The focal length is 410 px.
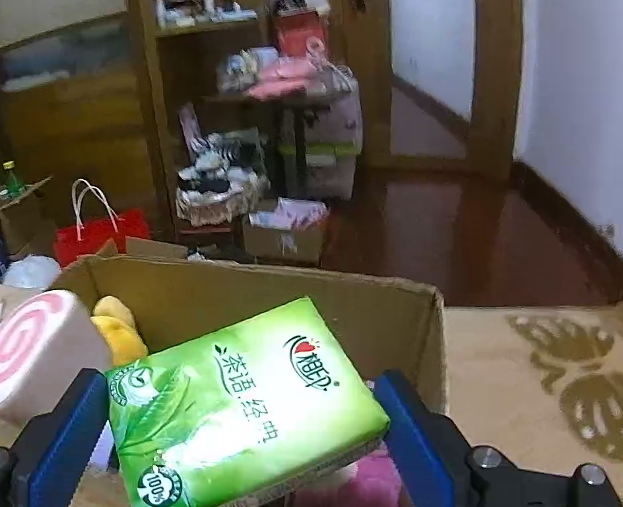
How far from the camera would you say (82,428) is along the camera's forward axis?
0.08 m

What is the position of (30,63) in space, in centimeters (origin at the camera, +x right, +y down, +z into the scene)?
(-96.6, -70.5, 108.3)

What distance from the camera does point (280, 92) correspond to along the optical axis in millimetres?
961

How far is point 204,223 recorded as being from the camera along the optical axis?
3.891ft

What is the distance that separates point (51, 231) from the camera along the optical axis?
1.12 m

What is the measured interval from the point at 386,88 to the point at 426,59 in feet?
0.82

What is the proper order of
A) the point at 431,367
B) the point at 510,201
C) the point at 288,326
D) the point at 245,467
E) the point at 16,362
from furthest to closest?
the point at 510,201 > the point at 431,367 > the point at 16,362 > the point at 288,326 > the point at 245,467

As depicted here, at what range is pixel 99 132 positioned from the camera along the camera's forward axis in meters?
1.23

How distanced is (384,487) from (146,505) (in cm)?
13.6

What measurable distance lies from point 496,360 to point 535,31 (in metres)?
1.86

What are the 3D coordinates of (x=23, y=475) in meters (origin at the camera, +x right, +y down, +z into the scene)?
(-0.055, 0.044, 0.057)

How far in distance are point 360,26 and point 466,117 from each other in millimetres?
669

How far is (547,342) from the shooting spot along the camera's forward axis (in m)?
0.32

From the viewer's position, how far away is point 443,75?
170.1 centimetres

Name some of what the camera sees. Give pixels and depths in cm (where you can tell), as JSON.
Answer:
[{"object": "open cardboard box", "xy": [431, 350]}, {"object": "swirl cushion", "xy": [39, 363], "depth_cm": 15.3}]

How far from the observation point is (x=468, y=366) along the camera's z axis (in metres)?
0.30

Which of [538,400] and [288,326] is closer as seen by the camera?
[288,326]
